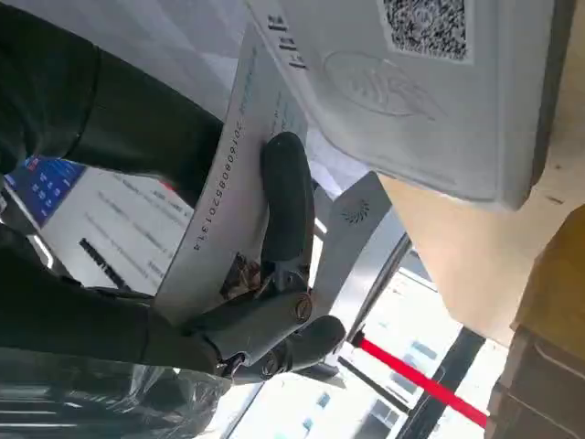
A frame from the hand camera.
Looking at the point at [88, 224] and the sensor at [426, 83], the camera sits closer to the sensor at [426, 83].
Of the pair the point at [313, 404] and the point at [576, 135], the one farther out is the point at [313, 404].
In this photo, of the point at [560, 419] and the point at [334, 408], the one closer to the camera is the point at [560, 419].
